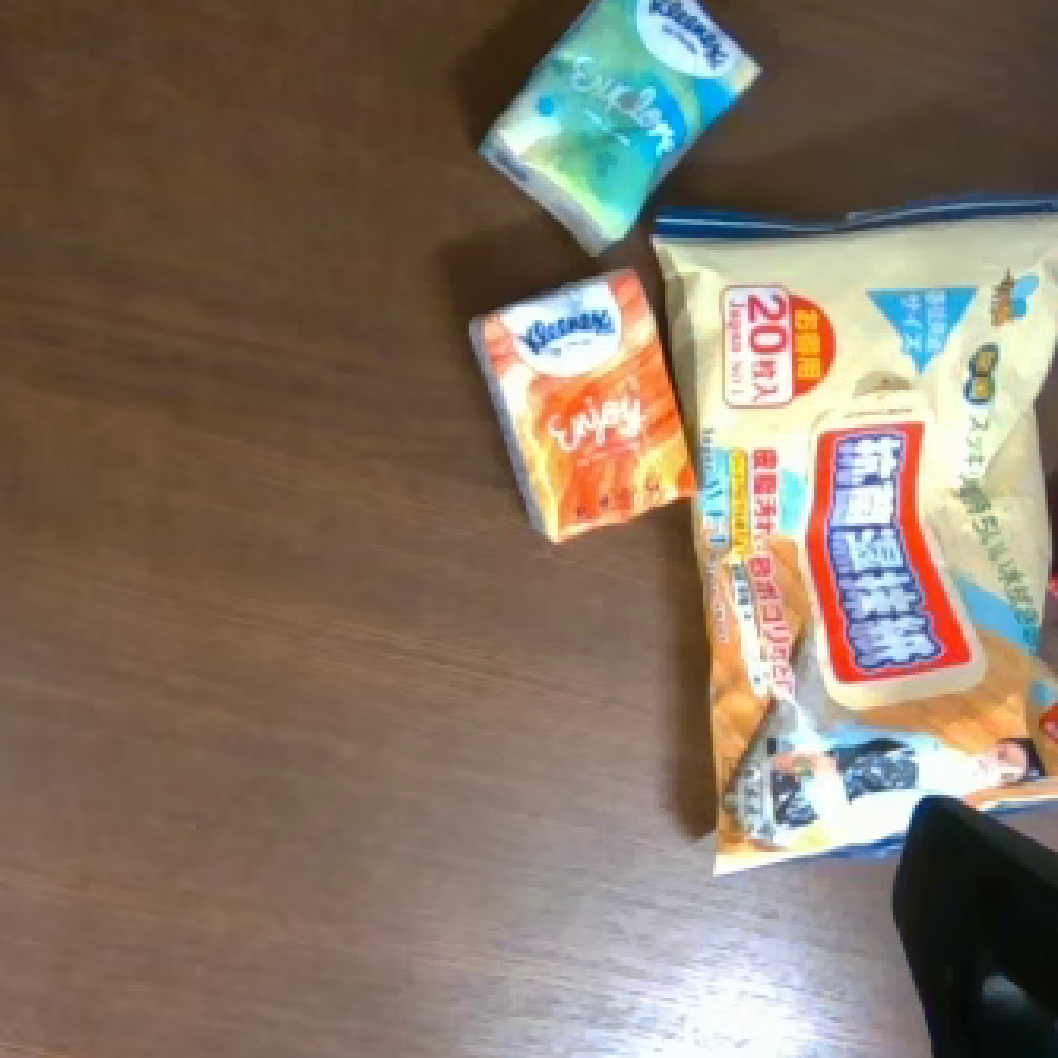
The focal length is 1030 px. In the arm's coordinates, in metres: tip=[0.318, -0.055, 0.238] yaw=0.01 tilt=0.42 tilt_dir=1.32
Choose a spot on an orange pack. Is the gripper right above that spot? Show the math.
Orange pack: pixel (571, 356)
Spot straight below the gripper: (316, 558)
Gap right in the image ≈ 0.075 m
Gap up in the image ≈ 0.065 m
Image right, in the arm's axes = (cos(yaw), sin(yaw)) = (cos(0.01), sin(0.01)) = (1.000, 0.010)
Image up, in the arm's axes = (-sin(yaw), cos(yaw)) = (-0.010, 1.000)
Move = gap right · image right + gap up · image up = 0.075 · (1.000, 0.010) + 0.065 · (-0.010, 1.000) = (0.074, 0.066) m
Goal = tip + move = (0.318, -0.055) + (0.074, 0.066) = (0.392, 0.011) m
Length of the move = √(0.074² + 0.066²) = 0.099 m
Lined up (within 0.02 m)? 0.099 ≥ 0.02, so no
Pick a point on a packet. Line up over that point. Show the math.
Packet: pixel (866, 324)
Spot straight below the gripper: (316, 558)
Gap right in the image ≈ 0.169 m
Gap up in the image ≈ 0.076 m
Image right, in the arm's axes = (cos(yaw), sin(yaw)) = (cos(0.01), sin(0.01)) = (1.000, 0.010)
Image up, in the arm's axes = (-sin(yaw), cos(yaw)) = (-0.010, 1.000)
Move = gap right · image right + gap up · image up = 0.169 · (1.000, 0.010) + 0.076 · (-0.010, 1.000) = (0.168, 0.078) m
Goal = tip + move = (0.318, -0.055) + (0.168, 0.078) = (0.486, 0.023) m
Length of the move = √(0.168² + 0.078²) = 0.185 m
Already lined up (within 0.02 m)? 0.185 ≥ 0.02, so no
